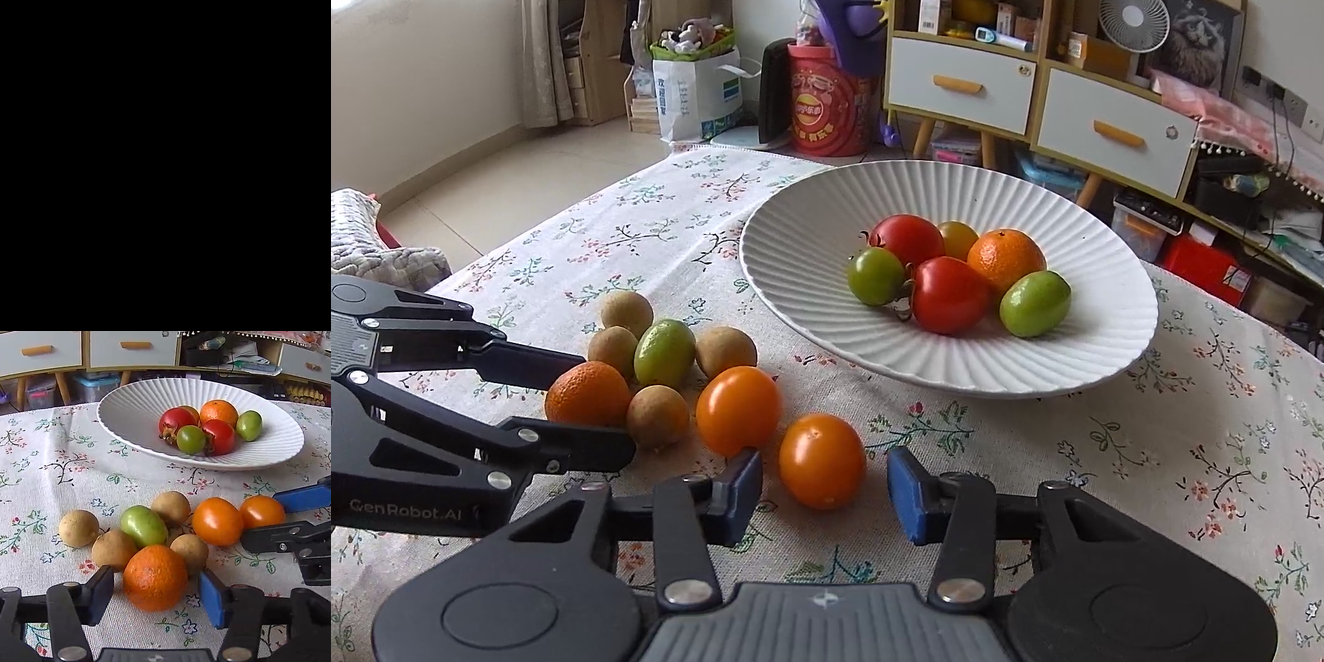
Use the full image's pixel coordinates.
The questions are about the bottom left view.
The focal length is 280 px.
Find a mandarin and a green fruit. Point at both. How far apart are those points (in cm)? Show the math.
Mandarin: pixel (156, 577), depth ≈ 13.6 cm
Green fruit: pixel (143, 525), depth ≈ 17.3 cm
Difference across the image ≈ 2.5 cm
Depth difference = 17.3 − 13.6 = 3.7 cm
Total distance = √(difference across the image² + depth difference²) = √(2.5² + 3.7²) = 4.5 cm
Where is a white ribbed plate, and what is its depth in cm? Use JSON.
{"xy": [126, 410], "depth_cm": 27.9}
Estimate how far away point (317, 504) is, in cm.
18.0
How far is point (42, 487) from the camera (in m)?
0.227
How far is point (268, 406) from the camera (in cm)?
29.8
